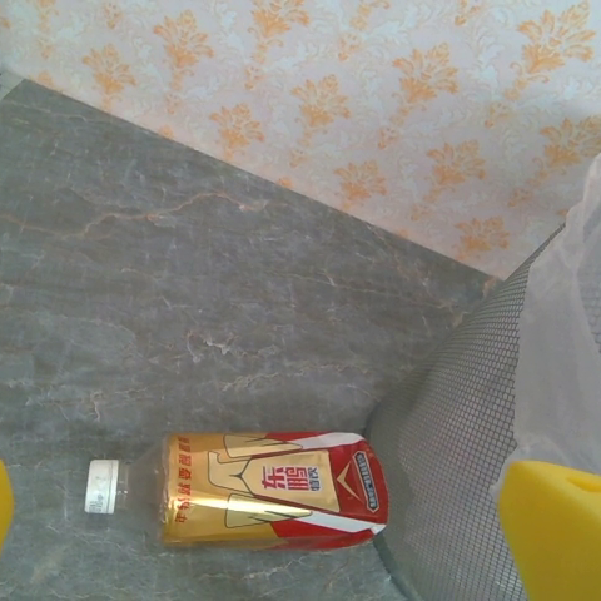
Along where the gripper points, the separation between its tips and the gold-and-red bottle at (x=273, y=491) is 5.6 in.
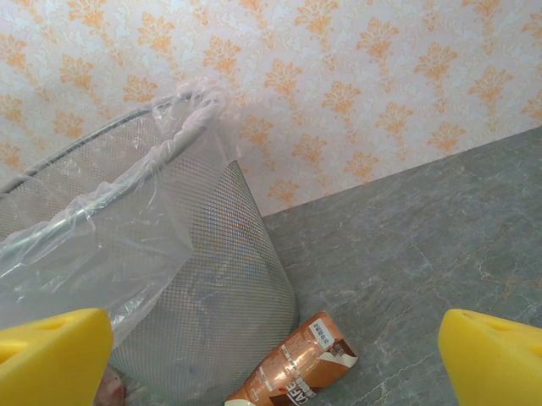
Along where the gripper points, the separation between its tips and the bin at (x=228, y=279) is 6.5 in.
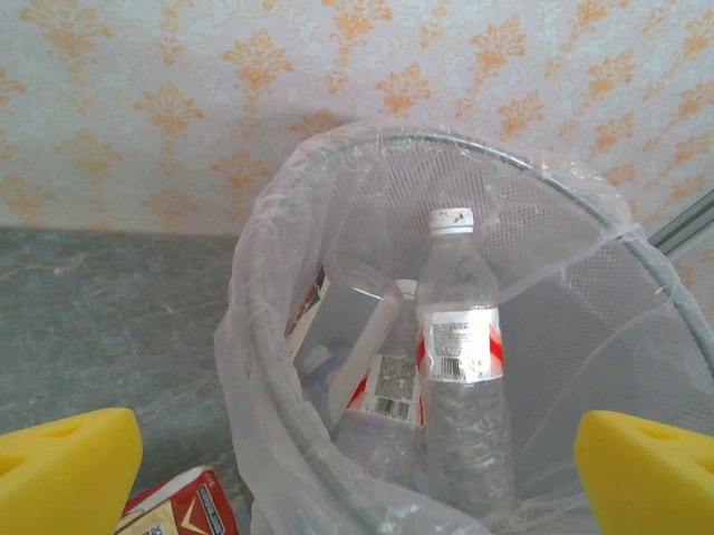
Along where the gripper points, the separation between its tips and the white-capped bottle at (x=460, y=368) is 6.6 in.
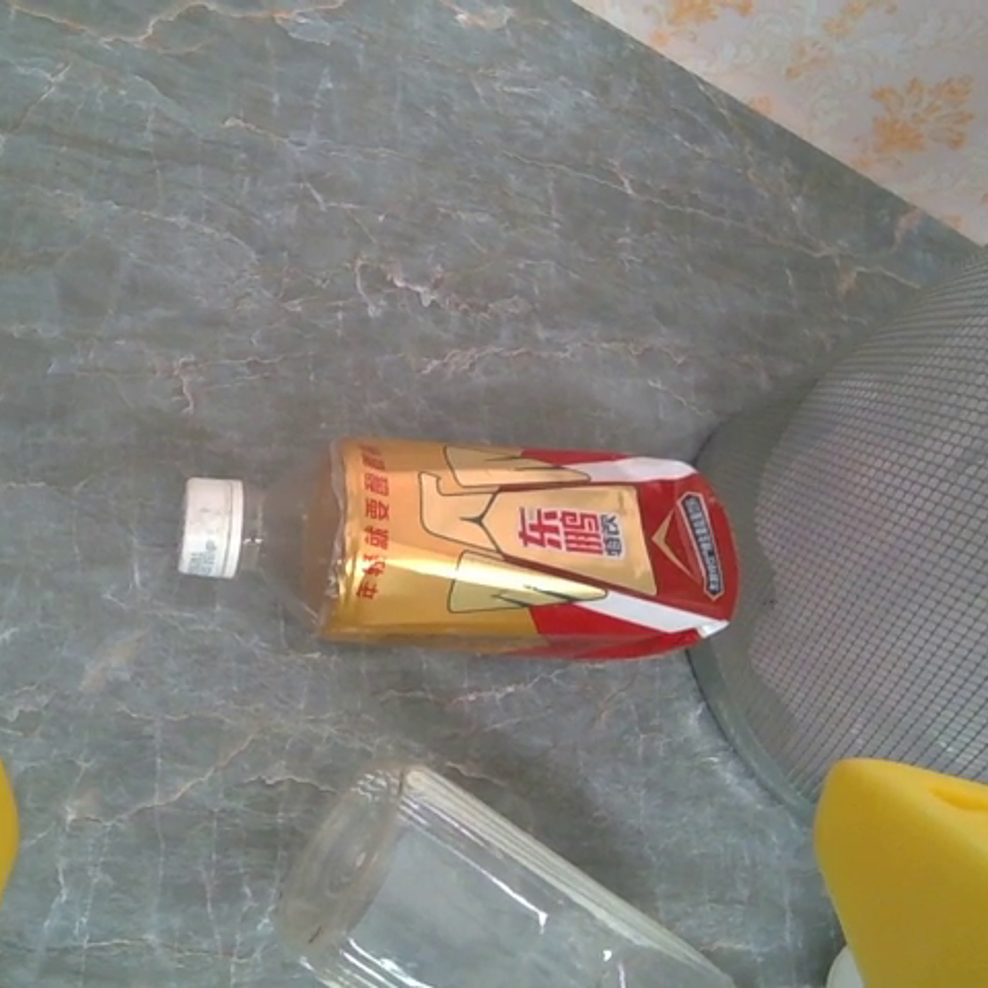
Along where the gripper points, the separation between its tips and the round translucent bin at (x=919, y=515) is 5.8 in.
